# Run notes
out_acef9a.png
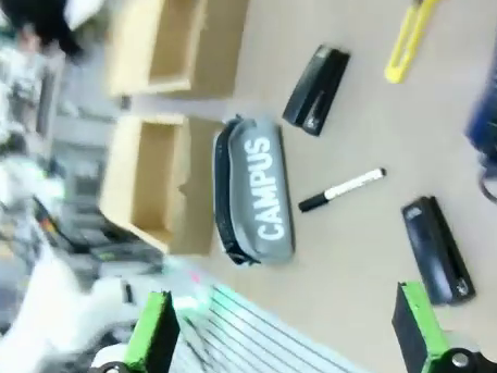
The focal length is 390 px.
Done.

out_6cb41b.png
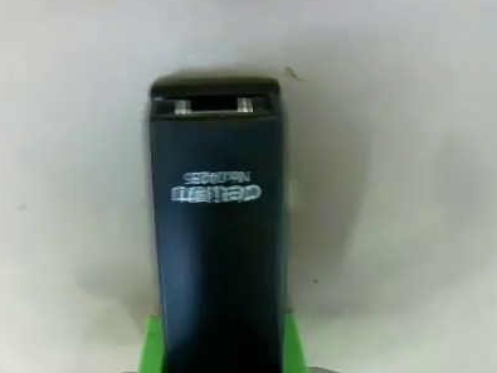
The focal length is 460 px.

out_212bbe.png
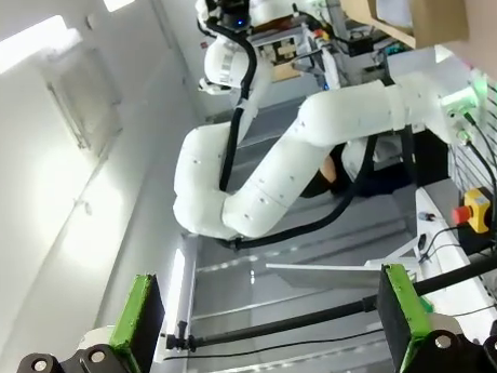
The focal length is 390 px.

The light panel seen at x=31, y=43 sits 229.9 cm from the camera.
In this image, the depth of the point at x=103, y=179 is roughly 286.1 cm.
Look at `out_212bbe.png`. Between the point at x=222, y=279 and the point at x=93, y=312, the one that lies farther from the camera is the point at x=222, y=279.
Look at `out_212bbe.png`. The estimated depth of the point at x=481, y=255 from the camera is 82.7 cm.
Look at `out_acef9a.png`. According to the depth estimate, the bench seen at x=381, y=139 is 45.2 cm from the camera.
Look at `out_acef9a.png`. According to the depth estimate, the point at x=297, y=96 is 49.9 cm from the camera.
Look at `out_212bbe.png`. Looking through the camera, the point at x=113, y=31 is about 360.7 cm away.
